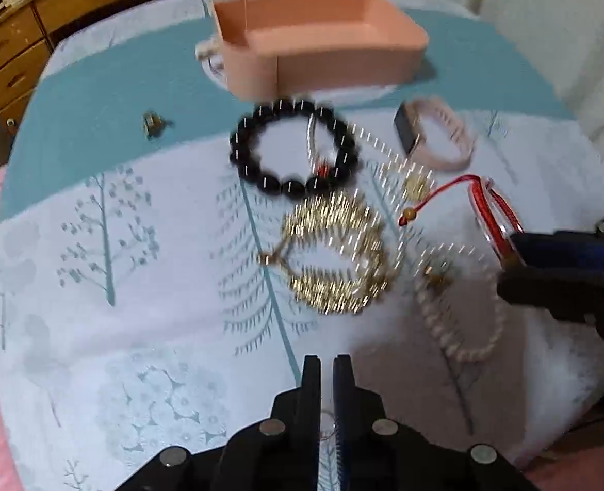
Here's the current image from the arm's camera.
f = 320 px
The small dark charm seen at (152, 124) has a depth from the camera of 8.4 inches.
Comparing how far the point at (405, 95) and the table seen at (116, 349) are from the camera, the nearer is the table seen at (116, 349).
Looking through the camera, the point at (430, 378) is about 6.3 inches away.
